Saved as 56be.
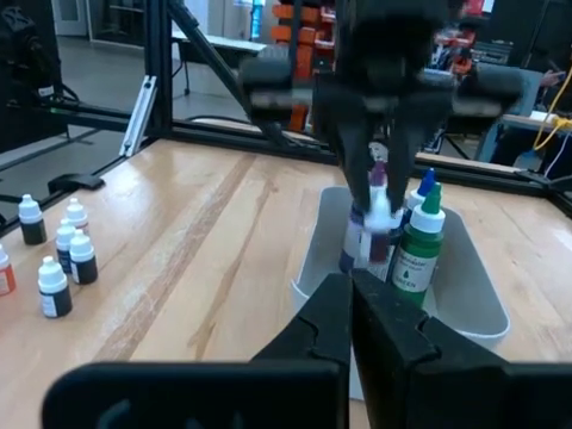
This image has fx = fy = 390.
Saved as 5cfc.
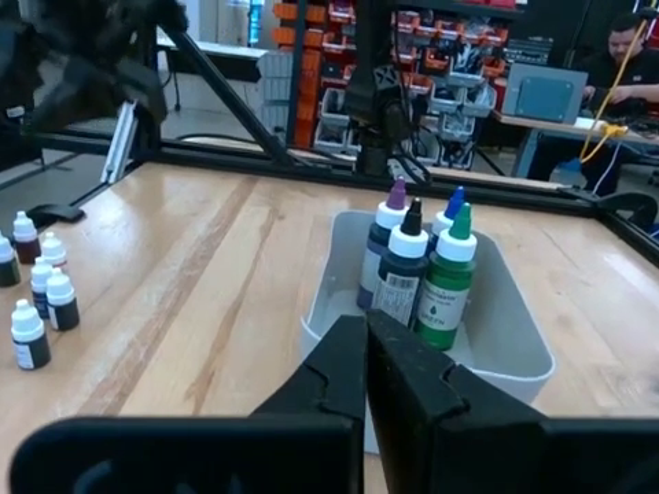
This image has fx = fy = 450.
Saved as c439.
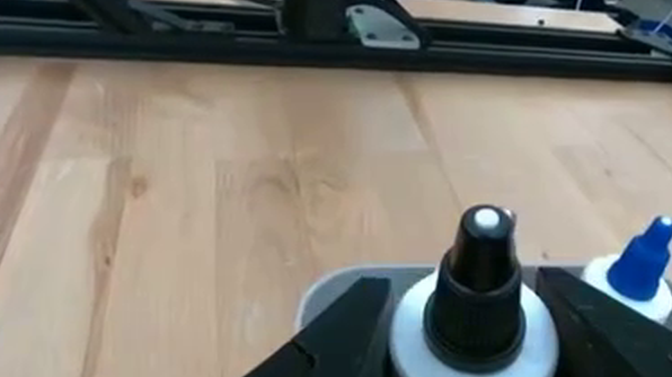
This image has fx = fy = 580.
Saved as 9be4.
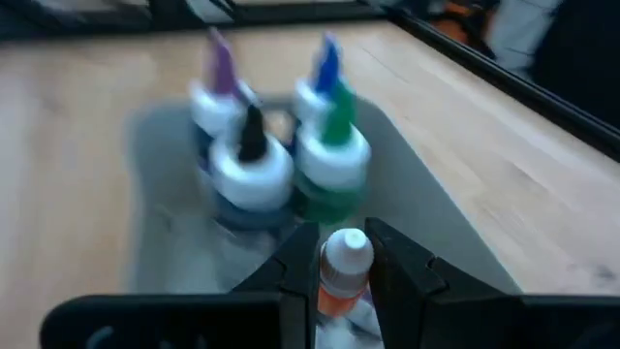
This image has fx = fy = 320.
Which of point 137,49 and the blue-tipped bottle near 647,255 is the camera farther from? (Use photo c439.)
Point 137,49
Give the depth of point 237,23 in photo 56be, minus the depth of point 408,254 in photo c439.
411.5 cm
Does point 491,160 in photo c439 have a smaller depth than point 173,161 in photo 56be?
Yes
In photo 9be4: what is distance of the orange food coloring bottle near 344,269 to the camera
About 8.8 cm
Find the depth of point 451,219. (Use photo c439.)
About 33.8 cm
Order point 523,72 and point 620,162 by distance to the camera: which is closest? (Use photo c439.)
Point 620,162
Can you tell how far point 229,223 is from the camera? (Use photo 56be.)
About 46.6 cm
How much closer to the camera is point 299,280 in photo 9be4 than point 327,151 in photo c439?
31.8 cm
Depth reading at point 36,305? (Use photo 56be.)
About 31.5 cm
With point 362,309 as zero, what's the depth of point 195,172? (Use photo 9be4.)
About 2.5 cm
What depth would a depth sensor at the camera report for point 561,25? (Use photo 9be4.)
About 233.0 cm
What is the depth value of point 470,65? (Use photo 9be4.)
About 44.3 cm
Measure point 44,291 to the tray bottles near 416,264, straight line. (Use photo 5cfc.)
About 27.5 cm
